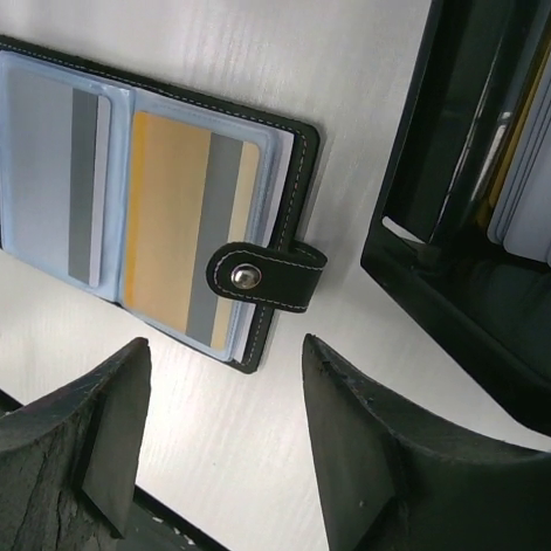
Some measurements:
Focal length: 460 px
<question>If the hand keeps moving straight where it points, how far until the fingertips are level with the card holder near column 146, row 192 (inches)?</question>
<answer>2.5</answer>
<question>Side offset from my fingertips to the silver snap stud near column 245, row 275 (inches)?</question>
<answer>right: 0.2</answer>
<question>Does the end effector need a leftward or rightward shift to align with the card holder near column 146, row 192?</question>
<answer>left</answer>
